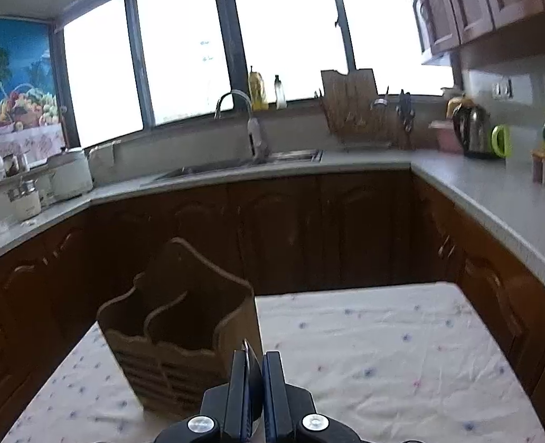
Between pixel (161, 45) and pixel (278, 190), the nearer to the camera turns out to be pixel (278, 190).
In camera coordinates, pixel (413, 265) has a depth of 1.068 m.
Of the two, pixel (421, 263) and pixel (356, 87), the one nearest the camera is pixel (421, 263).
